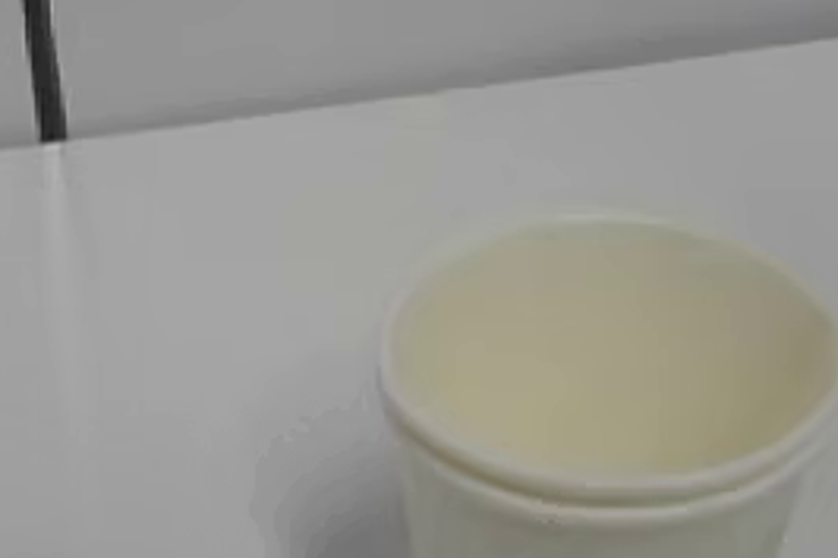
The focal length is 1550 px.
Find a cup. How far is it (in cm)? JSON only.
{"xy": [612, 386], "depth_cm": 26.7}
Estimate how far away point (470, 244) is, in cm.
26.2
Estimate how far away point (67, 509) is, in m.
0.322
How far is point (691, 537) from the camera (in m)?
0.214
